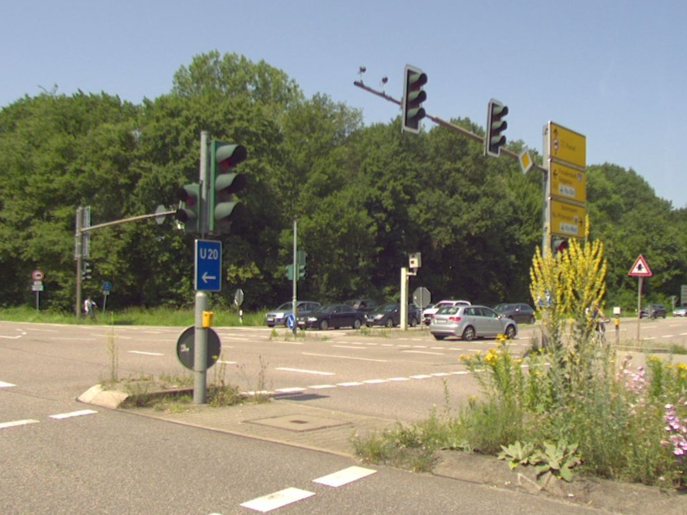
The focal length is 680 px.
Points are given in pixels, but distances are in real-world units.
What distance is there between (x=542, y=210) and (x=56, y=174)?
162 ft

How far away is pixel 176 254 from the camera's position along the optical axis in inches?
1930

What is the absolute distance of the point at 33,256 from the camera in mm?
46933

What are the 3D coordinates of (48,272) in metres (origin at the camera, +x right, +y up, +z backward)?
(-20.55, -1.01, -47.68)

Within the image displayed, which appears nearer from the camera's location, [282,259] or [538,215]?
[282,259]

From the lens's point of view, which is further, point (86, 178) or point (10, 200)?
point (10, 200)

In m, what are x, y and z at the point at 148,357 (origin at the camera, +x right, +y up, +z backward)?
(-4.69, -2.34, -16.38)

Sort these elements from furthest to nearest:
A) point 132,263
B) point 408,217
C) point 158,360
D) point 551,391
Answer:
1. point 408,217
2. point 132,263
3. point 158,360
4. point 551,391

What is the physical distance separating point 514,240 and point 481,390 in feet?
201

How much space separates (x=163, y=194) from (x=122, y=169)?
4.02 metres

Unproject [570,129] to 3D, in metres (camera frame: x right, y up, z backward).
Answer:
(6.60, 3.61, -19.89)

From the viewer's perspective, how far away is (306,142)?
52.7 meters

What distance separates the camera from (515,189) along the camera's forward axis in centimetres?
7365

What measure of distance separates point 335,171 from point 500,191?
768 inches

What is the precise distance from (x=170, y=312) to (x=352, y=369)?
3072 cm

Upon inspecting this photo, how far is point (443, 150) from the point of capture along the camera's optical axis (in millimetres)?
61881

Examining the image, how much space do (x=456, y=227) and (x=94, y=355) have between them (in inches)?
1818

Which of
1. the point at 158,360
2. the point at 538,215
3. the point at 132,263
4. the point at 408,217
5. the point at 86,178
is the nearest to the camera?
the point at 158,360

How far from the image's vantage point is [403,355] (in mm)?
19262

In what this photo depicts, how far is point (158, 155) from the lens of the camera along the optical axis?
4811 cm

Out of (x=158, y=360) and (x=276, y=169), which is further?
(x=276, y=169)

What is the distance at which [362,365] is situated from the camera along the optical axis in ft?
50.9

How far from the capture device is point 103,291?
44657 millimetres
